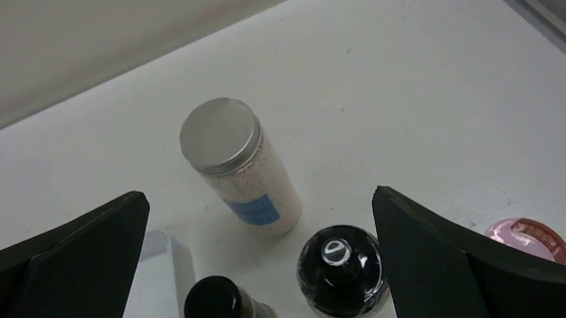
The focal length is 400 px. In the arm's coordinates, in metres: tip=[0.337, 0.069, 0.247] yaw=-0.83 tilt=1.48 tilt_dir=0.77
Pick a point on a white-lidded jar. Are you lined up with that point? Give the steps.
White-lidded jar: pixel (226, 145)
Spot straight below the gripper: (319, 280)
Error right in the picture ~ -0.050 m
Error up in the picture ~ 0.084 m
Picture right, in the arm's axes = (cos(yaw), sin(yaw)) = (cos(-0.83), sin(-0.83)) = (0.675, -0.738)
Picture up, in the arm's axes = (-sin(yaw), cos(yaw)) = (0.738, 0.675)
Move = error right * picture right + error up * picture up = -0.050 * (0.675, -0.738) + 0.084 * (0.738, 0.675) = (0.028, 0.094) m
Goal = tip + move = (0.337, 0.069) + (0.028, 0.094) = (0.365, 0.163) m
Length of the move = sqrt(0.028**2 + 0.094**2) = 0.098 m
Lined up (within 0.02 m)? 0.098 >= 0.02, so no
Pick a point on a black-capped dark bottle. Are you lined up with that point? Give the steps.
Black-capped dark bottle: pixel (341, 276)
Spot straight below the gripper: (319, 280)
Error right in the picture ~ 0.014 m
Error up in the picture ~ -0.001 m
Picture right, in the arm's axes = (cos(yaw), sin(yaw)) = (cos(-0.83), sin(-0.83)) = (0.675, -0.738)
Picture up, in the arm's axes = (-sin(yaw), cos(yaw)) = (0.738, 0.675)
Move = error right * picture right + error up * picture up = 0.014 * (0.675, -0.738) + (-0.001) * (0.738, 0.675) = (0.009, -0.011) m
Goal = tip + move = (0.337, 0.069) + (0.009, -0.011) = (0.346, 0.058) m
Length of the move = sqrt(0.009**2 + (-0.011)**2) = 0.014 m
Lined up (within 0.02 m)? 0.014 < 0.02, so yes
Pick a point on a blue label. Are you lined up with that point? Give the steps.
Blue label: pixel (255, 213)
Spot straight below the gripper: (319, 280)
Error right in the picture ~ -0.058 m
Error up in the picture ~ 0.073 m
Picture right, in the arm's axes = (cos(yaw), sin(yaw)) = (cos(-0.83), sin(-0.83)) = (0.675, -0.738)
Picture up, in the arm's axes = (-sin(yaw), cos(yaw)) = (0.738, 0.675)
Move = error right * picture right + error up * picture up = -0.058 * (0.675, -0.738) + 0.073 * (0.738, 0.675) = (0.015, 0.092) m
Goal = tip + move = (0.337, 0.069) + (0.015, 0.092) = (0.352, 0.161) m
Length of the move = sqrt(0.015**2 + 0.092**2) = 0.093 m
Lined up (within 0.02 m)? 0.093 >= 0.02, so no
